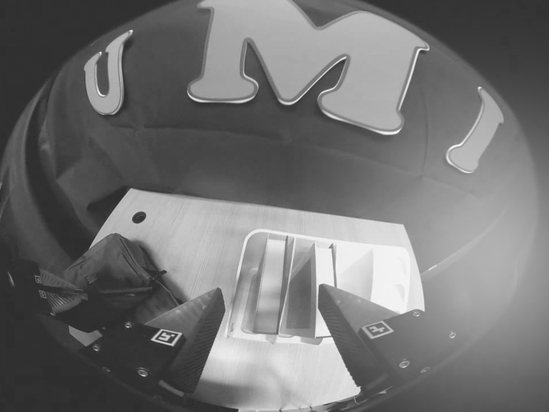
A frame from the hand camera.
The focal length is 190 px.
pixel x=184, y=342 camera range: 60mm
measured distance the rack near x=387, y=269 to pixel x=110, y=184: 941mm
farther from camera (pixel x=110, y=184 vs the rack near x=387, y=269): pixel x=110, y=184
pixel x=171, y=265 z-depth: 412mm
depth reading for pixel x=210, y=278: 408mm
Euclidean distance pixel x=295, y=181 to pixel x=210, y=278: 342mm
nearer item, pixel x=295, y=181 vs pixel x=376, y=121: pixel x=376, y=121
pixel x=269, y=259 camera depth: 236mm
